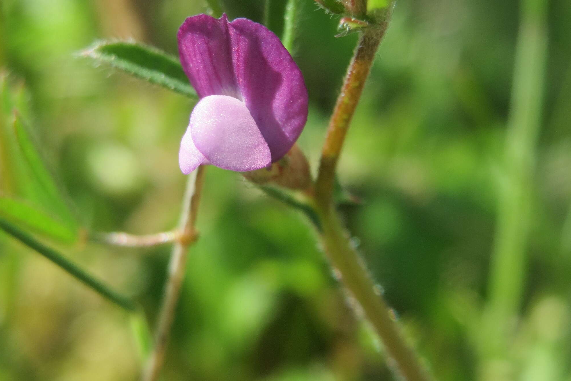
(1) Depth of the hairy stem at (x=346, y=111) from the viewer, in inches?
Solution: The hairy stem at (x=346, y=111) sits about 3.5 inches away.
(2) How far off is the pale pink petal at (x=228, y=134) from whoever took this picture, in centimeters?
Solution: About 8.2 centimeters.
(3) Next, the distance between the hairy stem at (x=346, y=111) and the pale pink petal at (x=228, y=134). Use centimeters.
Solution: 1.0 centimeters or so.
